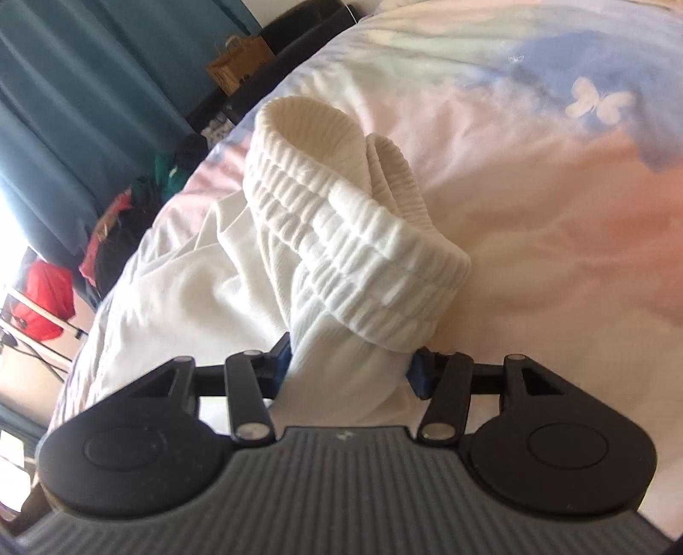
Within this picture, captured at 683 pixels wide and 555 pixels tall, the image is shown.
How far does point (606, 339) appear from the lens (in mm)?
114

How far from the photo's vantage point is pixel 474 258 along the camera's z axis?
0.179m

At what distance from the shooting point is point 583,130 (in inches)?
7.02

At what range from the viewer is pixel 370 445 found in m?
0.053

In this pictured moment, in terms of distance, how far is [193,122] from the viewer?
4.232 feet

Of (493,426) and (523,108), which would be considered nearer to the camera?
(493,426)

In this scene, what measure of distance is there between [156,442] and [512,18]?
54.0 centimetres

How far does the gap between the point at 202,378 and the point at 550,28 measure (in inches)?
18.75

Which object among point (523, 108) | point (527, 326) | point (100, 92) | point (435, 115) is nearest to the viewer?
point (527, 326)

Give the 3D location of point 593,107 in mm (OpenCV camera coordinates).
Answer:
(203, -131, 179)

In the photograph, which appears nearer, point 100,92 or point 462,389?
point 462,389

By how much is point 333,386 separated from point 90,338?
58.5cm

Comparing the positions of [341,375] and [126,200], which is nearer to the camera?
[341,375]

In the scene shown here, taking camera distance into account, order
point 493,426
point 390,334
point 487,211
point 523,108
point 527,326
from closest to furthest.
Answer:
1. point 493,426
2. point 390,334
3. point 527,326
4. point 487,211
5. point 523,108

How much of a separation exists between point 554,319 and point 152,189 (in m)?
1.182

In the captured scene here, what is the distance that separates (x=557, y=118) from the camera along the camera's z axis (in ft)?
0.650

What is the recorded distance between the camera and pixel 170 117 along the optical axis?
1.192m

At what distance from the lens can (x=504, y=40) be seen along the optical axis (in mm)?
289

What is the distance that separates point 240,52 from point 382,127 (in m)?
1.219

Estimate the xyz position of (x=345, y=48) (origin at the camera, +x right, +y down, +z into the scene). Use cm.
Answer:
(-0.4, -42.2, 51.4)

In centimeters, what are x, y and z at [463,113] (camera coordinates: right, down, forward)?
(10.8, -14.2, 26.0)

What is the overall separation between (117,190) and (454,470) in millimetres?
1579

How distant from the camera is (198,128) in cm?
130.2
